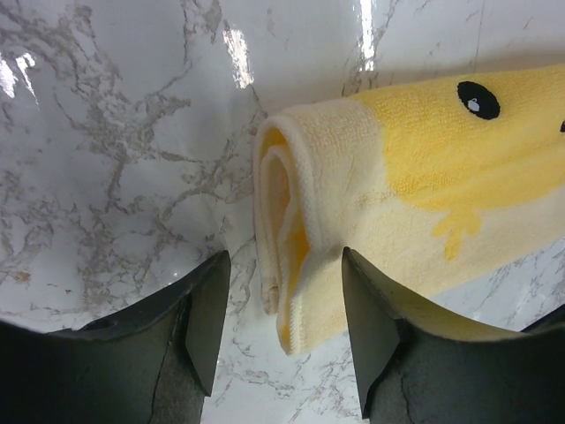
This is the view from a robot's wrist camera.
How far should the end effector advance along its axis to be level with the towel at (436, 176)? Close to 2.3 centimeters.
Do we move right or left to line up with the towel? Right for the towel.
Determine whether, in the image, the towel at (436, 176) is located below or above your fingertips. In the image, the towel at (436, 176) is above the fingertips.
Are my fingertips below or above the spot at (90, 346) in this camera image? In the camera image, the fingertips are above the spot at (90, 346).
